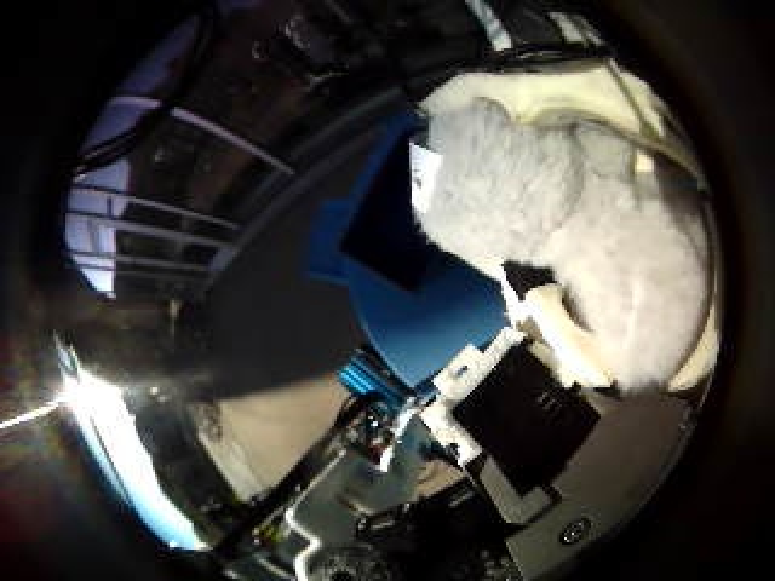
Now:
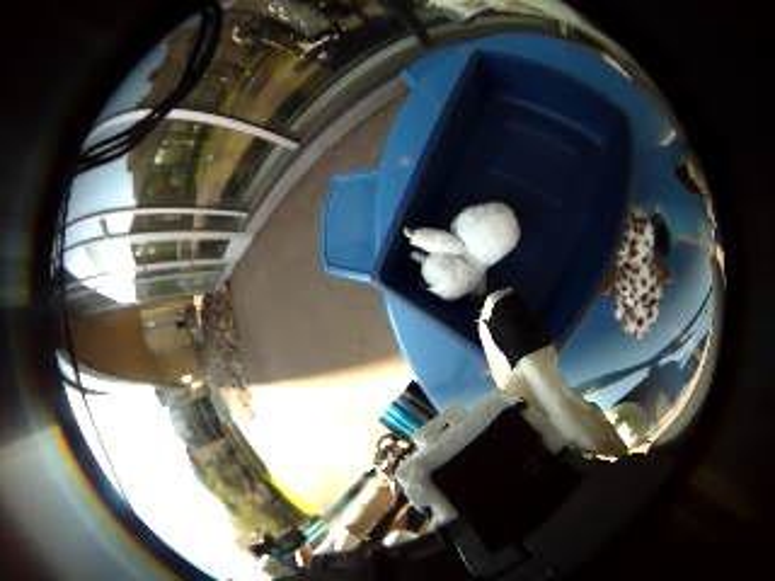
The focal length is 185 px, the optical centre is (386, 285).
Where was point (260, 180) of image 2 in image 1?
[254, 197]
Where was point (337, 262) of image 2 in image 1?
[317, 269]
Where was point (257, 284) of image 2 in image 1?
[238, 296]
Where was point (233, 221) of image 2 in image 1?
[224, 231]
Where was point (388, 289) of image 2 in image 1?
[346, 255]
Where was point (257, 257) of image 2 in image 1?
[241, 270]
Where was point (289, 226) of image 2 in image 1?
[276, 243]
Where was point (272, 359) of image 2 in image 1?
[244, 371]
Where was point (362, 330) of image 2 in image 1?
[333, 338]
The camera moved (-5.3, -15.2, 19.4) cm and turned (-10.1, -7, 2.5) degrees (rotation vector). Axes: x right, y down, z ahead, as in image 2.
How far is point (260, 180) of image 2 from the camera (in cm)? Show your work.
In image 1: (254, 197)
Lens distortion: too large to triangulate
Depth ≈ 151.5 cm
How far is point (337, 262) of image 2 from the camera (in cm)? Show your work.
In image 1: (317, 269)
Lens distortion: small
Without the rotation = (317, 269) rotated by (10.1, 7, -2.5) degrees = (339, 239)
Shift in y = 239 - 262 = -23 px
Pixels from centre = 239 - 285 = -46 px
Depth = (focal length · move down - pixels from centre · move ahead) / shift = (185 · (-15.2) - (-46) · 19.4) / (-23) = (-2812 - (-892.4)) / (-23) = -1919.6 / (-23) = 83.5 cm
